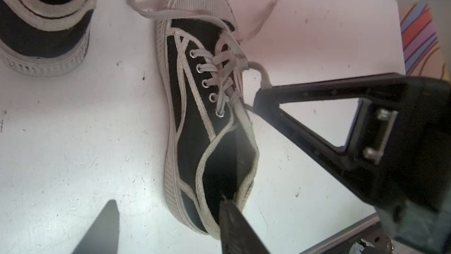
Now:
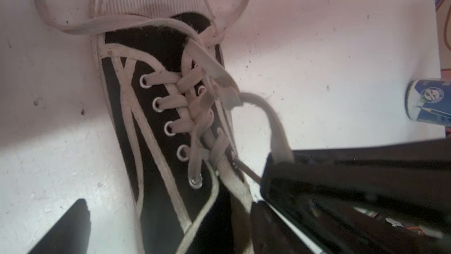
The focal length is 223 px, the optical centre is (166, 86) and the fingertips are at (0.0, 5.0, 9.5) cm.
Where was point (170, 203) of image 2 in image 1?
[202, 124]
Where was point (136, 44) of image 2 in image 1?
[189, 31]
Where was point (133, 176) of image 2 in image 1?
[178, 110]
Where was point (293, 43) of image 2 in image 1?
[290, 69]
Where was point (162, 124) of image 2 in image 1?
[200, 81]
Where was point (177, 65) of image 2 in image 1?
[212, 49]
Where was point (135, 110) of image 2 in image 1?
[185, 68]
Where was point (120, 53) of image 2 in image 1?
[180, 33]
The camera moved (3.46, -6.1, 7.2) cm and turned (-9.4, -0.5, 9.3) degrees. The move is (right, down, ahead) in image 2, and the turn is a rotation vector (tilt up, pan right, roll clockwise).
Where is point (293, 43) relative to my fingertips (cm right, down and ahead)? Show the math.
Same point in image 1: (290, 69)
Lens distortion: small
Without the rotation = (290, 69) rotated by (9.4, 0.5, -9.3) degrees = (289, 10)
Disparity in y = 10 - 43 = -33 px
Pixels from centre = 10 - 86 = -76 px
Depth = (focal length * move down - pixels from centre * move ahead) / disparity = (223 * (-6.1) - (-76) * 7.2) / (-33) = (-1360.3 - (-547.2)) / (-33) = -813.1 / (-33) = 24.6 cm
Right of the camera ≈ 14.0 cm
Down from the camera ≈ -4.4 cm
From the fingertips = (right, down, depth) - fingertips = (14.0, -4.4, 24.6) - (0.0, 5.0, 9.5) = (14.0, -9.4, 15.1) cm
Between the fingers? no
